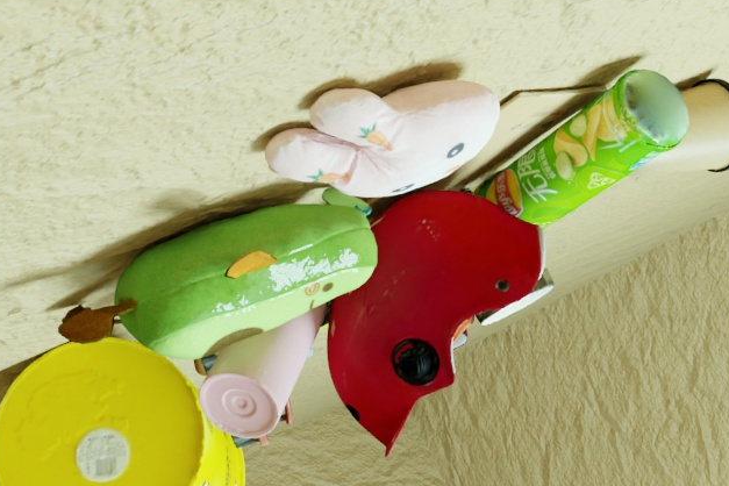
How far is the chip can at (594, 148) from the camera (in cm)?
92.4
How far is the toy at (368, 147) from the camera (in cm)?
67.7
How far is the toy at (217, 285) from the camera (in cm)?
76.9
